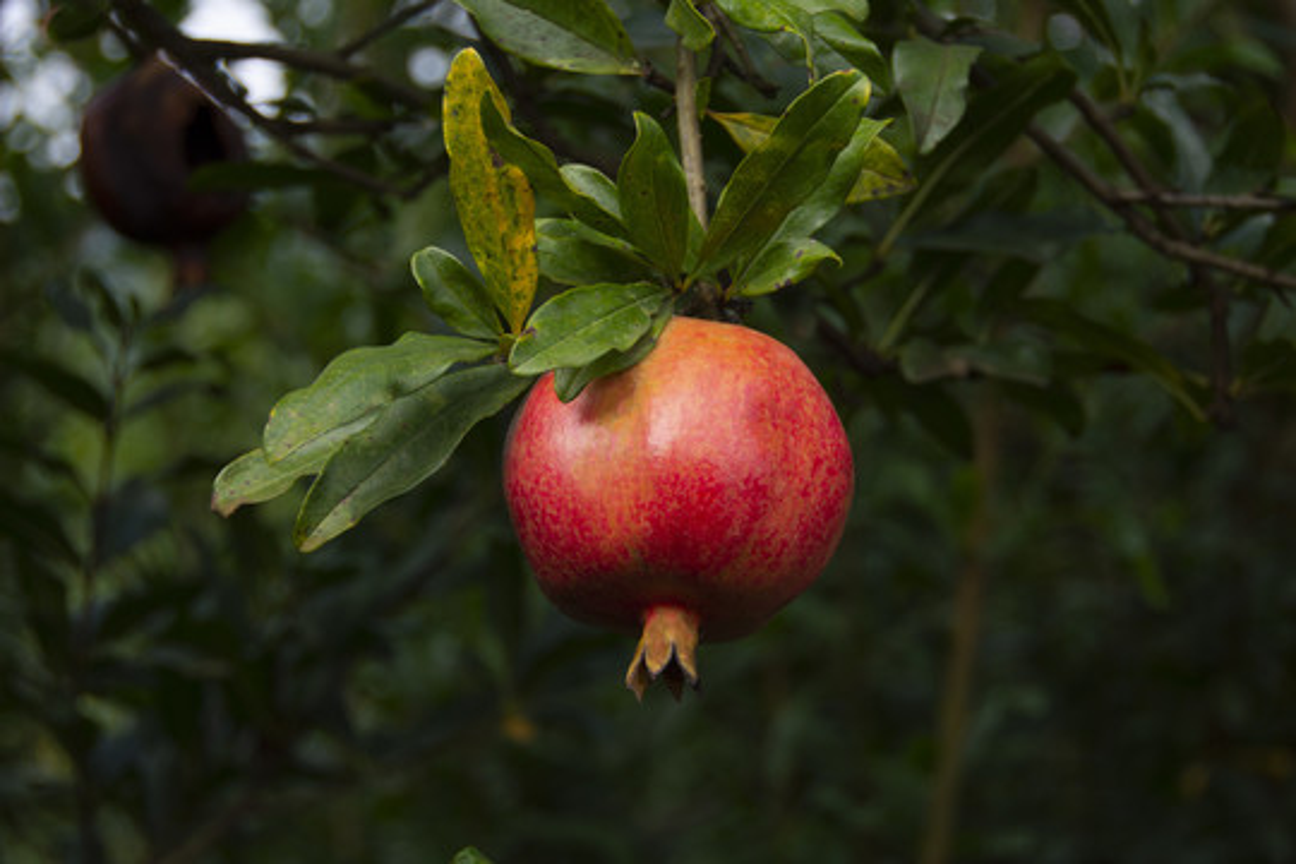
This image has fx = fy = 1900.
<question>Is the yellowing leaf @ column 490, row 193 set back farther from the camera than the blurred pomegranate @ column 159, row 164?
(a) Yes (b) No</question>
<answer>(b)</answer>
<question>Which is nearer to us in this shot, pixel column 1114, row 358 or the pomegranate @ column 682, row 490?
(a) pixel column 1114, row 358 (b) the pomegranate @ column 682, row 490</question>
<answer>(b)</answer>
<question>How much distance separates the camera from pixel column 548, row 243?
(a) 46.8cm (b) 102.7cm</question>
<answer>(a)</answer>
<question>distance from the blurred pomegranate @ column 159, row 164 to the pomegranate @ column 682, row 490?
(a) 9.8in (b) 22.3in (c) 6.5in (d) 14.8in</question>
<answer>(d)</answer>
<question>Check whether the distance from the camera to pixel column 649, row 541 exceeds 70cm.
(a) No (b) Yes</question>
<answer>(a)</answer>
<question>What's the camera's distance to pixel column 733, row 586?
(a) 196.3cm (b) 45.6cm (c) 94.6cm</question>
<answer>(b)</answer>
